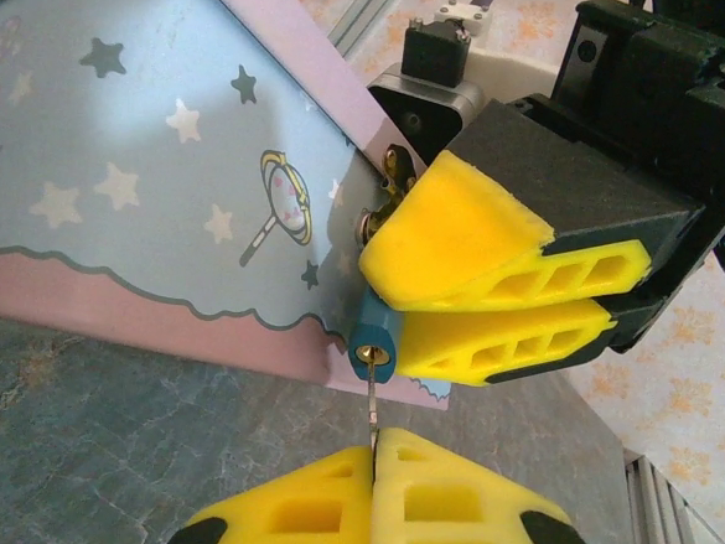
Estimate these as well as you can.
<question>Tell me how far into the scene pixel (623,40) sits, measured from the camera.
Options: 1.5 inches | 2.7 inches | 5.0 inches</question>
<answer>5.0 inches</answer>
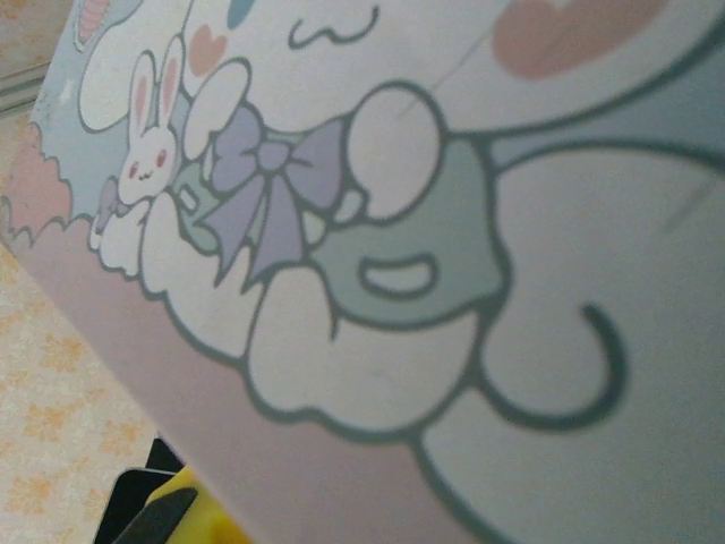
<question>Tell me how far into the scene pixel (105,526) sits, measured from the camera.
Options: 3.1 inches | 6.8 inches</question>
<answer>6.8 inches</answer>
